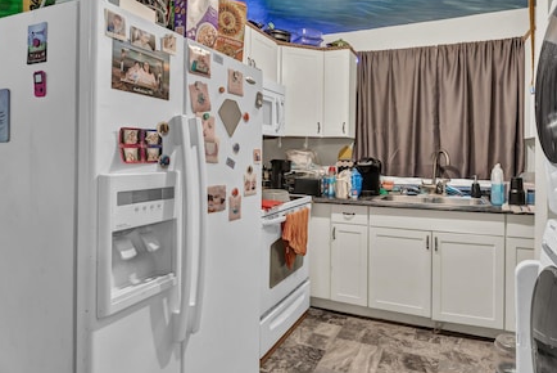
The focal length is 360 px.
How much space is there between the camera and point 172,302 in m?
1.27

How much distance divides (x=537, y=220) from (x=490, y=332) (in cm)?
98

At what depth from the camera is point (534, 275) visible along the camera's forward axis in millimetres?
1276

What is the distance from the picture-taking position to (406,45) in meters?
3.28

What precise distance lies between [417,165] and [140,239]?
2.73 m

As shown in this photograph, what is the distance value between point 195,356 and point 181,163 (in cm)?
72

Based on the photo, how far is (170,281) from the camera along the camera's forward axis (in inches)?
49.0

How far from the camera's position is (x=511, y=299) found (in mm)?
2322

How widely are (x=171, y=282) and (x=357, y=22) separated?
3004 mm

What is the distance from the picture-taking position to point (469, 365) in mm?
2197

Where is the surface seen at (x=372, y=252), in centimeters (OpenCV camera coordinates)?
(74, 51, 278)

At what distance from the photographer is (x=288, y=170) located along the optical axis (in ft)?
10.9

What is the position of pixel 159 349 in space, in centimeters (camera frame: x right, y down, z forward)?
(-37, 52, 125)

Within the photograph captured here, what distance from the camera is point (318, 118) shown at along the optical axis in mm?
3352

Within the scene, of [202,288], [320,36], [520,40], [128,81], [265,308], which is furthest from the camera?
[320,36]

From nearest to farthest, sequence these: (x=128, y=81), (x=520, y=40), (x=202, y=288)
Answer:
(x=128, y=81) → (x=202, y=288) → (x=520, y=40)

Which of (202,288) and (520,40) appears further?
(520,40)

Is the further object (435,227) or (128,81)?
(435,227)

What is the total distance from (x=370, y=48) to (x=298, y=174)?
1.49m

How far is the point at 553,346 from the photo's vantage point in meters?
0.97

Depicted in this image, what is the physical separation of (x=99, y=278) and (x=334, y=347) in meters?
1.88

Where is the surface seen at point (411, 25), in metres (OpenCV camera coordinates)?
(1.28, -1.55, 3.24)
